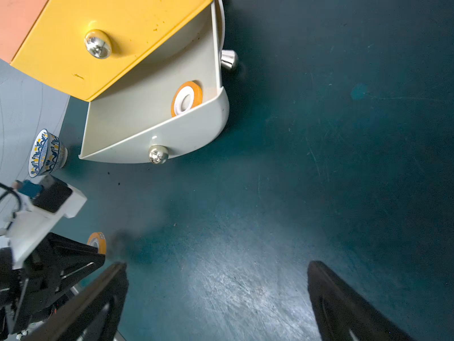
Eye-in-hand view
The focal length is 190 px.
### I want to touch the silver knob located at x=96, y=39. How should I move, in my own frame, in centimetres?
left by 11.3, then up by 10.8, then forward by 14.8

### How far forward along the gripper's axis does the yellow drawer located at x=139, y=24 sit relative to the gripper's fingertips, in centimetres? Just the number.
15.6

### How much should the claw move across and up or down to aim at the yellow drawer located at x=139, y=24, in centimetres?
left by 7.3, then up by 12.0

